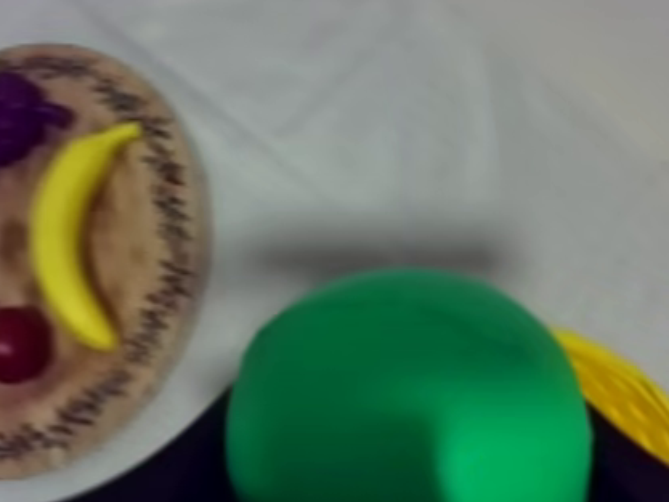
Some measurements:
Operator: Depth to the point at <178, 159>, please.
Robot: 388 millimetres
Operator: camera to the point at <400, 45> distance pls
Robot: 425 millimetres
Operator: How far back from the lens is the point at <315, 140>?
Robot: 406 millimetres
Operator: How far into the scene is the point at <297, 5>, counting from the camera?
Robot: 430 millimetres
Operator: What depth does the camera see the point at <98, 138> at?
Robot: 378 millimetres
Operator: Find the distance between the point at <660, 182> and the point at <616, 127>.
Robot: 52 millimetres
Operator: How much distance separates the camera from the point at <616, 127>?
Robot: 417 millimetres
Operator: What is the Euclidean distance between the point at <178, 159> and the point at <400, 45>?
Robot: 173 millimetres
